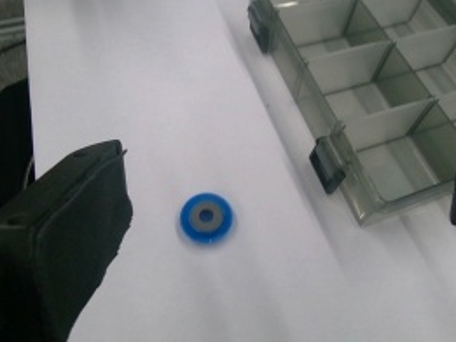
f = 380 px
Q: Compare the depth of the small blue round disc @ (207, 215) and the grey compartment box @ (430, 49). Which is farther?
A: grey compartment box
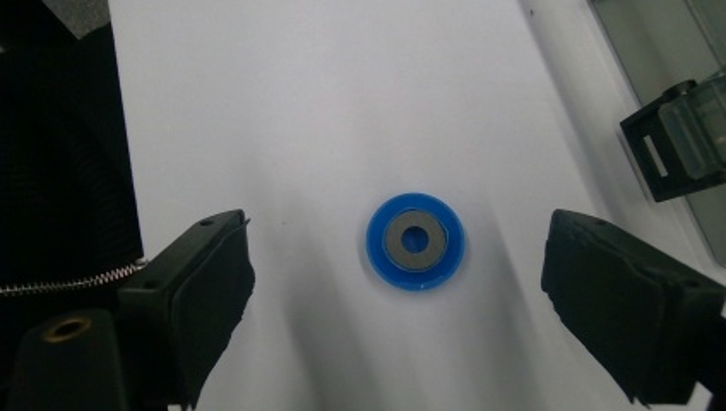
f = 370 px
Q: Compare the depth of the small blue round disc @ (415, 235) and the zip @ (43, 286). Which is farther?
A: zip
